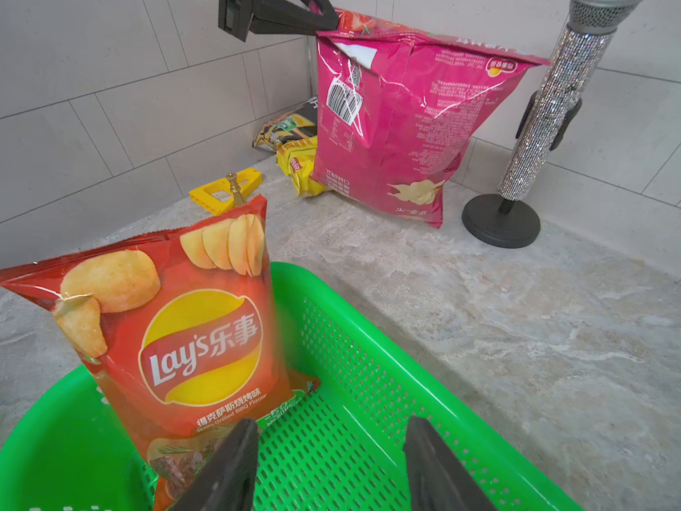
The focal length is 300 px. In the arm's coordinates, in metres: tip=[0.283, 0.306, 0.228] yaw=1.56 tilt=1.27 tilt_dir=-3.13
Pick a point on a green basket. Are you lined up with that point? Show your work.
Green basket: at (70, 463)
Spot straight below the gripper: below the image
Offset right in the image ≈ -0.210 m
Offset up in the image ≈ 0.029 m
Image right, in the arm's axes = (cos(yaw), sin(yaw)) = (cos(1.56), sin(1.56)) = (0.011, 1.000)
Image up, in the arm's axes = (-sin(yaw), cos(yaw)) = (-1.000, 0.011)
Move = offset right × image right + offset up × image up = -0.210 × (0.011, 1.000) + 0.029 × (-1.000, 0.011) = (-0.031, -0.210) m
Goal = tip + move = (0.283, 0.306) + (-0.031, -0.210) = (0.252, 0.096) m
Distance to move = √((-0.031)² + (-0.210)²) = 0.212 m
Lined up (within 0.02 m)? 0.212 ≥ 0.02, so no
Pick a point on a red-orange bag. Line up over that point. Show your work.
Red-orange bag: at (159, 302)
Spot straight below the gripper: below the image
Offset right in the image ≈ -0.119 m
Offset up in the image ≈ 0.091 m
Image right, in the arm's axes = (cos(yaw), sin(yaw)) = (cos(1.56), sin(1.56)) = (0.011, 1.000)
Image up, in the arm's axes = (-sin(yaw), cos(yaw)) = (-1.000, 0.011)
Move = offset right × image right + offset up × image up = -0.119 × (0.011, 1.000) + 0.091 × (-1.000, 0.011) = (-0.092, -0.118) m
Goal = tip + move = (0.283, 0.306) + (-0.092, -0.118) = (0.191, 0.188) m
Distance to move = √((-0.092)² + (-0.118)²) = 0.150 m
Lined up before the move (within 0.02 m)? 0.150 ≥ 0.02, so no
